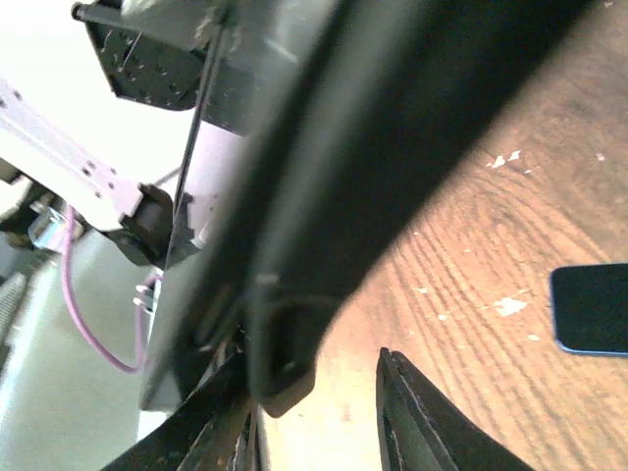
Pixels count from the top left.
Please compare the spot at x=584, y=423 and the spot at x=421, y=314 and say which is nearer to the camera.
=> the spot at x=584, y=423
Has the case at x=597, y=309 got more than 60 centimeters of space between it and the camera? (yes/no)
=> no
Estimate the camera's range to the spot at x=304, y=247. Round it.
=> approx. 6 centimeters
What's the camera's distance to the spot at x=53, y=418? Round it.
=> approx. 55 centimeters
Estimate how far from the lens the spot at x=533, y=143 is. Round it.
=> approx. 40 centimeters
